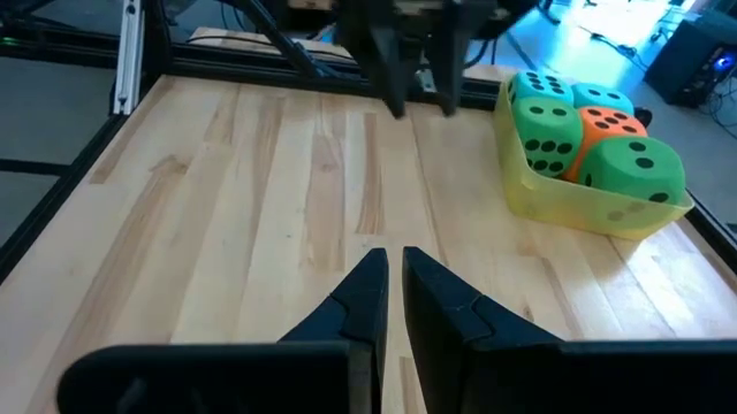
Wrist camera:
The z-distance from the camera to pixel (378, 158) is 48cm.
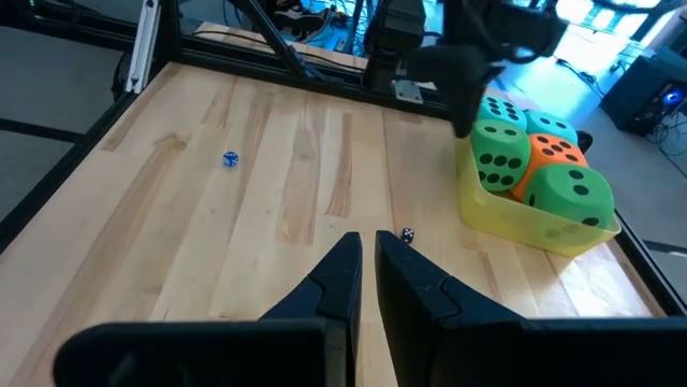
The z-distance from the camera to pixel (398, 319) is 8cm.
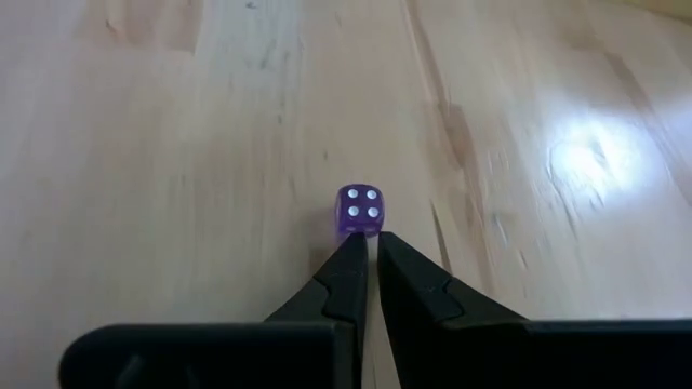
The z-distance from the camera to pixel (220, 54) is 14cm.
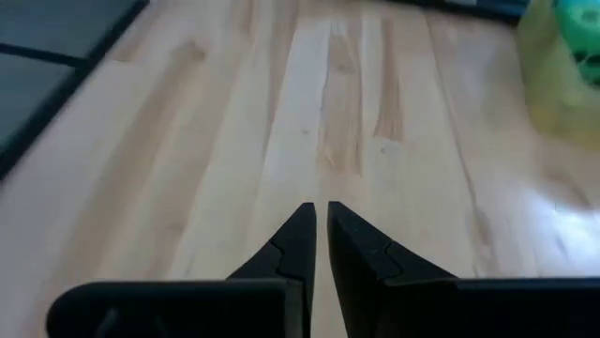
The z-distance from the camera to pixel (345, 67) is 36cm.
